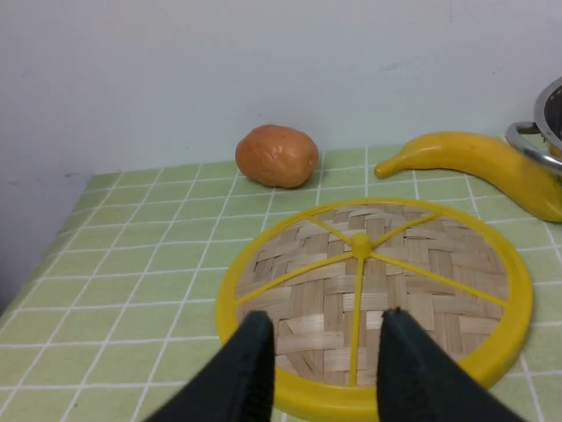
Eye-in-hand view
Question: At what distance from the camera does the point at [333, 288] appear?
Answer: Around 35.2 cm.

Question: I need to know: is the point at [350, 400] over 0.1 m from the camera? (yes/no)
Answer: Yes.

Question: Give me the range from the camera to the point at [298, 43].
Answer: 53.8 cm, roughly.

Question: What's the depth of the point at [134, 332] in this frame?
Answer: It's roughly 40.0 cm from the lens.

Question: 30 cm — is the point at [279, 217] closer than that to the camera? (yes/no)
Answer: No.

